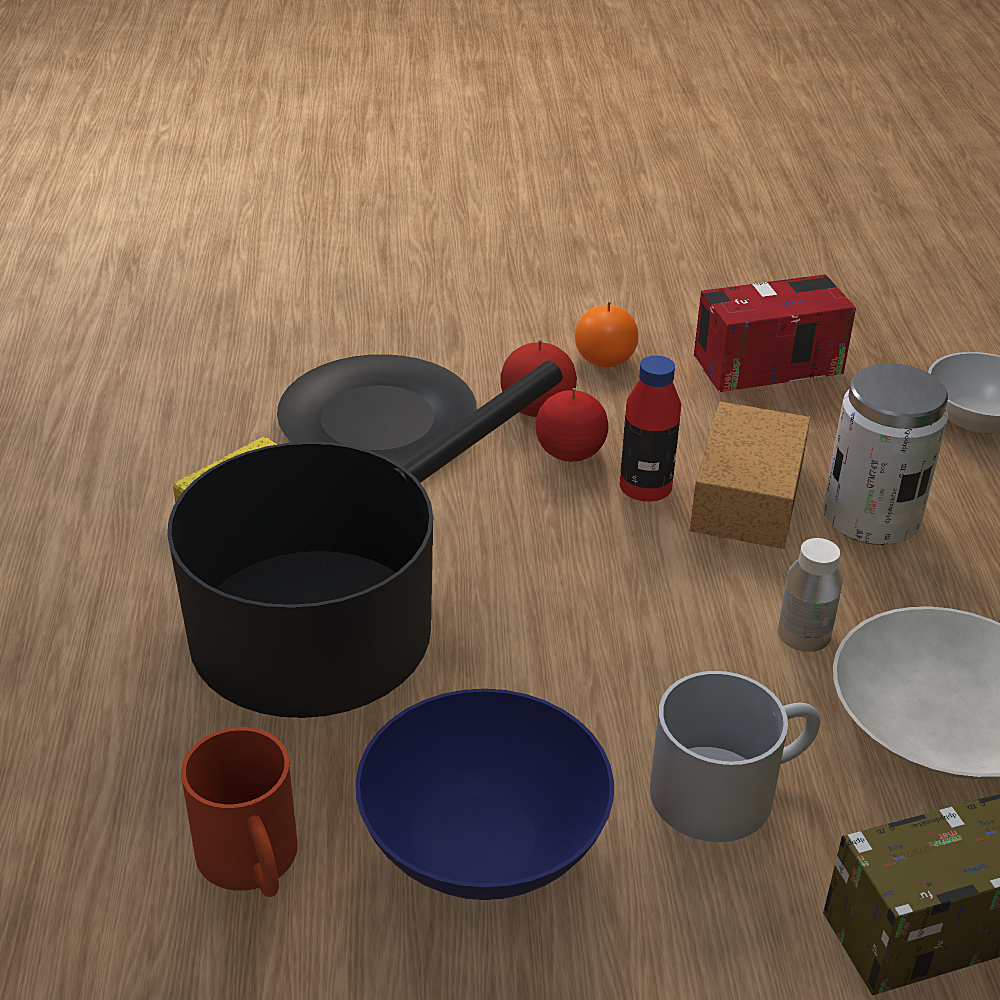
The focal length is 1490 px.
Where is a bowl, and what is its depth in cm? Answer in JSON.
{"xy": [484, 792], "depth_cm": 106.3}
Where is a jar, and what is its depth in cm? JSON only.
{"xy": [885, 453], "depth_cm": 123.1}
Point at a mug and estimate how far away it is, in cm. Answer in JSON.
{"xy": [242, 828], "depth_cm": 96.0}
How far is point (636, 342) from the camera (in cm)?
149.3
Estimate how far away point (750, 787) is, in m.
1.007
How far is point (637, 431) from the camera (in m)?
1.298
